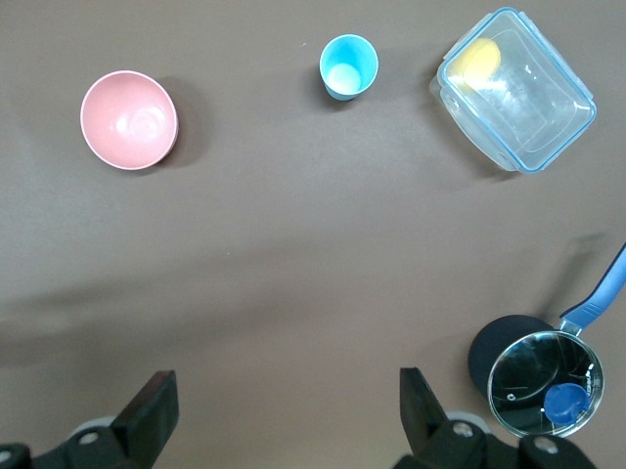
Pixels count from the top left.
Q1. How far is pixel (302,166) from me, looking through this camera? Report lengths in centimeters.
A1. 58.8 centimeters

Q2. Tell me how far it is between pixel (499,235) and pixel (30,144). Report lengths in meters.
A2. 0.748 meters

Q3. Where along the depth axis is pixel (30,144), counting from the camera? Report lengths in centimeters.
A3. 57.7 centimeters

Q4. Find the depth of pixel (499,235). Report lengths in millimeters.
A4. 606 millimeters

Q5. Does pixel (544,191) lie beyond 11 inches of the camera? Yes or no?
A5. yes

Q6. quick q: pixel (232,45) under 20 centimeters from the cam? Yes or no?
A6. no

